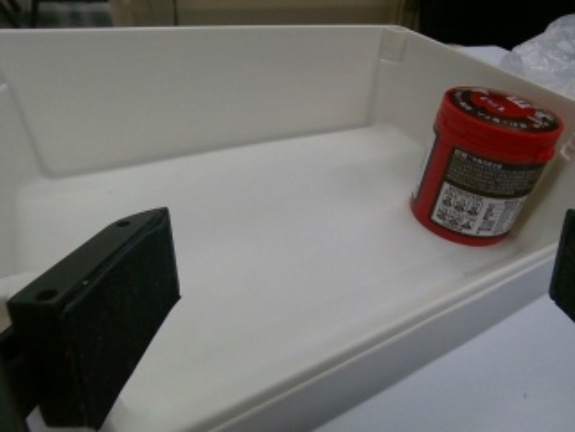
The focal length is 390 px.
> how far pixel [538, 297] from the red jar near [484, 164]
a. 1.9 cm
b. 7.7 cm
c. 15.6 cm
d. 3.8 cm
b. 7.7 cm
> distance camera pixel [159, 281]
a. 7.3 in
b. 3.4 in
b. 3.4 in
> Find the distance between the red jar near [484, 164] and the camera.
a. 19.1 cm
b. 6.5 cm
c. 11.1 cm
a. 19.1 cm
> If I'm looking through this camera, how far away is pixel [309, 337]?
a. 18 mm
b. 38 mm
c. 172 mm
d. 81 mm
c. 172 mm
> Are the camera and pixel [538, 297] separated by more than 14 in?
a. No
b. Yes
a. No
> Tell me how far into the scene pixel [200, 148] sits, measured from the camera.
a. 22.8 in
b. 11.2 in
b. 11.2 in
